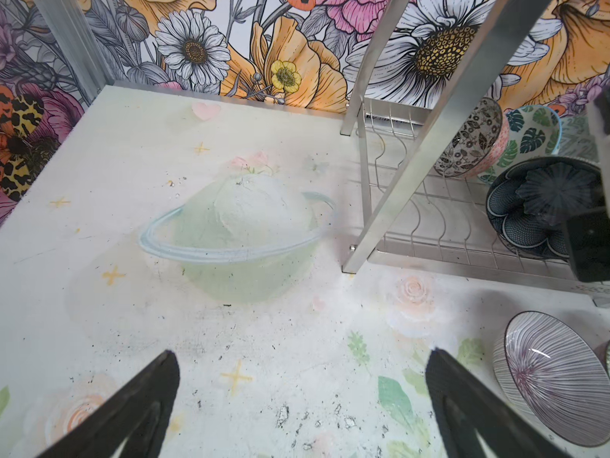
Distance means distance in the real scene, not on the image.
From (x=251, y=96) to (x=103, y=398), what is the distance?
0.504 metres

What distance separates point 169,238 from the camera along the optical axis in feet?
1.122

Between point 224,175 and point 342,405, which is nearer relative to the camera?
point 342,405

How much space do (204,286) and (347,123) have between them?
35.2 cm

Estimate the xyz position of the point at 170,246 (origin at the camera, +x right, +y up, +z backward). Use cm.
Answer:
(-17.6, -2.1, -33.7)

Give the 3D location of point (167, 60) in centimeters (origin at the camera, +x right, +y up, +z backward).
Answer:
(-26.0, 29.8, -47.6)

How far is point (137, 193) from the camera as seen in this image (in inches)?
14.48

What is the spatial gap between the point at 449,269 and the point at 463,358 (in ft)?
0.343

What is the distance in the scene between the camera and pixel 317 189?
417 mm

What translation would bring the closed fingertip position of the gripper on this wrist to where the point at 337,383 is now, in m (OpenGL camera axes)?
(0.036, -0.110, -0.193)

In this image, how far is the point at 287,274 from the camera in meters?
0.340

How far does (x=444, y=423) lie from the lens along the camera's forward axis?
0.290ft

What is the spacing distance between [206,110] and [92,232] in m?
0.269

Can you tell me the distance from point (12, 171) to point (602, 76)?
100.3 cm

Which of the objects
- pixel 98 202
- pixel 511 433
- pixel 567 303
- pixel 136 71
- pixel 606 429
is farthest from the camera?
pixel 136 71

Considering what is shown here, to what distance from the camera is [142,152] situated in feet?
1.327

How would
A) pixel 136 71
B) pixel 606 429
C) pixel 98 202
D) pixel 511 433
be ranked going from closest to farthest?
pixel 511 433, pixel 606 429, pixel 98 202, pixel 136 71

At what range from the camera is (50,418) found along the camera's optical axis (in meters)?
0.242

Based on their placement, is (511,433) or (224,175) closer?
(511,433)

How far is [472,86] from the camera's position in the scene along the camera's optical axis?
0.142 m

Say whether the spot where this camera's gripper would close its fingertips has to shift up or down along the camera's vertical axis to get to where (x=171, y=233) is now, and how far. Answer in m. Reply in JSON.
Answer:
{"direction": "up", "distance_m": 0.043}

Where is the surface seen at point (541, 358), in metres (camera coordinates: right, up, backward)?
(0.282, -0.144, -0.311)

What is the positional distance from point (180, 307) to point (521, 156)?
557 millimetres

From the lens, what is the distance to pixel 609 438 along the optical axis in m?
0.245

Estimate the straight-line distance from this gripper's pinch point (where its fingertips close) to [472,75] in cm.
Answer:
16.2

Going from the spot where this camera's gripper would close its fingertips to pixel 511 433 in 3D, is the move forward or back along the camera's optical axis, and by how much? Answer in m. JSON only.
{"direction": "back", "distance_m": 0.033}

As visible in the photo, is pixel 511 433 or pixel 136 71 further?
pixel 136 71
